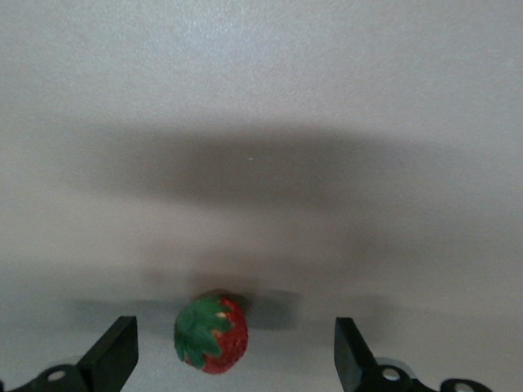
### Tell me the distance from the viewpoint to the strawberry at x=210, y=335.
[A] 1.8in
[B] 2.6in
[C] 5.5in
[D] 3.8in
C

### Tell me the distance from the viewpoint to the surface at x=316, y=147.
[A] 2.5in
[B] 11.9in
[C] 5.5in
C

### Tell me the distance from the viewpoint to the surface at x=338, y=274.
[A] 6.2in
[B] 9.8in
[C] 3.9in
A

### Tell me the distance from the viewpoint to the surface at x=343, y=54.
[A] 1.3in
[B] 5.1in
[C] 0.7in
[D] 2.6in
B

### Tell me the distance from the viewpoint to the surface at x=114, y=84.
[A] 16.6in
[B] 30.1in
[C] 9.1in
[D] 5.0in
D

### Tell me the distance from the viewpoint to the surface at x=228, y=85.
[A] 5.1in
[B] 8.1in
A

